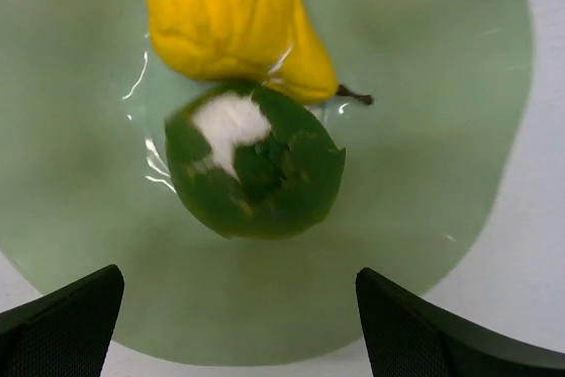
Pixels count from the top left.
**Question:** How wide is the dark green fruit at (255, 175) where the fingers would close on it in metres?
**Answer:** The estimated width of the dark green fruit at (255, 175) is 0.074 metres.

**Question:** how far away is the dark green fruit at (255, 175) from the camera in this shot
Give it in metres.
**Answer:** The range from the camera to the dark green fruit at (255, 175) is 0.159 metres.

**Question:** What's the z-distance of the mint-green fruit bowl from the camera in metres?
**Answer:** The estimated depth of the mint-green fruit bowl from the camera is 0.175 metres.

**Question:** how far apart the dark green fruit at (255, 175) and the yellow pear-shaped fruit at (234, 33)
Give it in metres.
**Answer:** The direct distance between the dark green fruit at (255, 175) and the yellow pear-shaped fruit at (234, 33) works out to 0.052 metres.

